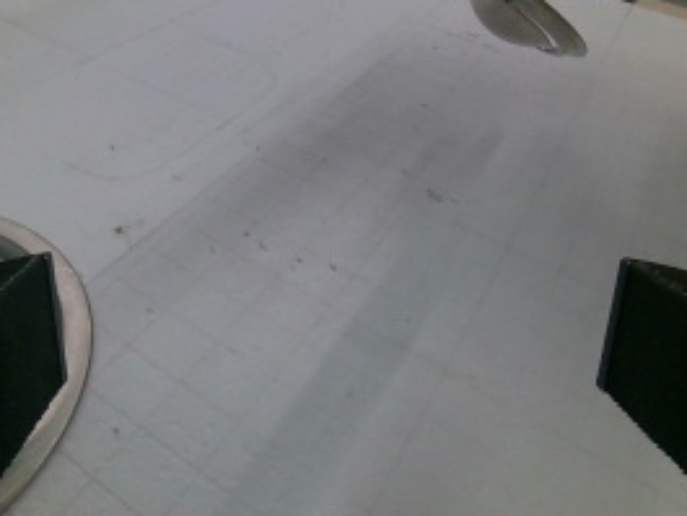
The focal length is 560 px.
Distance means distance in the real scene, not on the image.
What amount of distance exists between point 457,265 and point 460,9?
1.015 feet

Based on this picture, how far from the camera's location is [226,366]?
0.190 metres

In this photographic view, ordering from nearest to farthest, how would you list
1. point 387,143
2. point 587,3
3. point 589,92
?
1. point 387,143
2. point 589,92
3. point 587,3

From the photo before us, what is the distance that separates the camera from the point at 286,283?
0.729ft

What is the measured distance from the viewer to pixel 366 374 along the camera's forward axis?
20.0 centimetres

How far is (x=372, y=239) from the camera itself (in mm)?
250

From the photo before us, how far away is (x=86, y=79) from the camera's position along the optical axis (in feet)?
0.981

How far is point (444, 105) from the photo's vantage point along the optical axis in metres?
0.349

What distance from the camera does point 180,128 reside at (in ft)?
0.923

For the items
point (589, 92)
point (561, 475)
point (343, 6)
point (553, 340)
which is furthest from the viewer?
point (343, 6)

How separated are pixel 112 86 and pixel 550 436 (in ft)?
0.885

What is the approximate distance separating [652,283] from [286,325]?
142mm

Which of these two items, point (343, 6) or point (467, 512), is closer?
point (467, 512)

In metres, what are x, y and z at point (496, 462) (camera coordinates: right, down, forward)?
(0.048, 0.065, 0.187)

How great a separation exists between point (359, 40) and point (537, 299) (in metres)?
0.237

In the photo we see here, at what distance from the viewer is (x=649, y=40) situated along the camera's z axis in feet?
1.605

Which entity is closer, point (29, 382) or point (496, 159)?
point (29, 382)

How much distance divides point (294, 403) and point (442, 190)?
0.144 metres

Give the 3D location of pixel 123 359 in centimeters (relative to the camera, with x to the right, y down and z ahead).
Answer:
(-7.4, 3.4, 18.3)

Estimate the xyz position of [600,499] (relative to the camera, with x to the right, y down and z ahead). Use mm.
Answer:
(79, 75, 186)

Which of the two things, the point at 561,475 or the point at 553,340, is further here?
the point at 553,340

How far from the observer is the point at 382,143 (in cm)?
30.7

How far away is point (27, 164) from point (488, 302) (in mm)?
211
